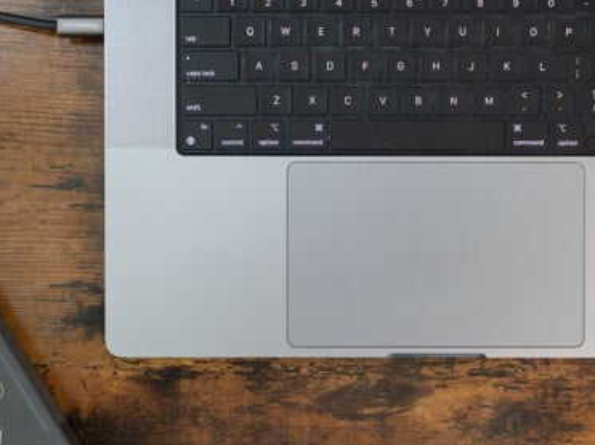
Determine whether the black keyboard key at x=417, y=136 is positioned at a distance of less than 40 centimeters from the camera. no
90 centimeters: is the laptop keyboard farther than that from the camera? no
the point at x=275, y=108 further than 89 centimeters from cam no
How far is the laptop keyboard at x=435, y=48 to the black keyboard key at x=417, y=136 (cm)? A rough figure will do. 5
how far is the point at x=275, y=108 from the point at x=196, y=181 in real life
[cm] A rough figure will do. 6
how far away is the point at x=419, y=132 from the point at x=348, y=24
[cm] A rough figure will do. 7
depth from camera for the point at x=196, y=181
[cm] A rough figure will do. 58
